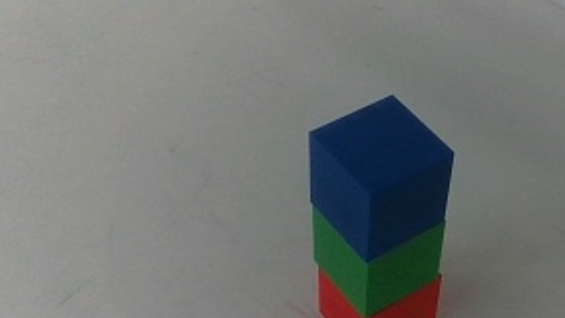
camera to the spot at [52, 130] distance pls
Use a full sentence.
From the viewpoint of this photo, the spot at [52, 130] is 25.6 inches away.
Estimate the camera's range to the spot at [311, 237]. Use a full sentence.
The spot at [311, 237] is at a depth of 22.8 inches.
Depth estimate for the spot at [237, 239], please. Use a full sentence.
The camera depth at the spot at [237, 239] is 22.8 inches.
Length of the straight line joining the spot at [217, 144] and the spot at [237, 239]? Use a full sentence.
A straight line from the spot at [217, 144] to the spot at [237, 239] would be 3.5 inches long.
In this picture, how far from the camera is the spot at [108, 114]? Use a full sentence.
In camera coordinates, the spot at [108, 114] has a depth of 26.0 inches.
Give me the range from the camera to the spot at [30, 86]. Use a full sentence.
From the look of it, the spot at [30, 86] is 26.9 inches from the camera.
Where along the depth axis is the spot at [217, 144], counting from the camera? Use a full sentence.
The spot at [217, 144] appears at a camera distance of 25.2 inches.
Find the real distance, not the image one, between the spot at [30, 86] and the spot at [311, 237]. Use a full sentence.
The 3D distance between the spot at [30, 86] and the spot at [311, 237] comes to 9.6 inches.
